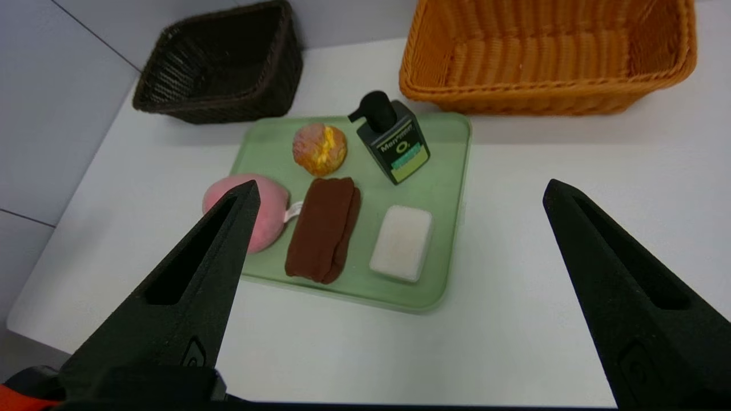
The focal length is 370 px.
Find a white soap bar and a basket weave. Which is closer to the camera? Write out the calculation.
White soap bar: at (402, 244), depth ~ 42.9 cm
Basket weave: at (531, 57), depth ~ 49.0 cm
Comparison: 42.9 < 49.0
Closer to the camera: white soap bar
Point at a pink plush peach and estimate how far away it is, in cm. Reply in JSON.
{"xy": [272, 193], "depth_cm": 51.6}
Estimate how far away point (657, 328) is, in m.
0.068
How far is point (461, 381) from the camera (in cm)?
37.8
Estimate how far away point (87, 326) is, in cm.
59.2
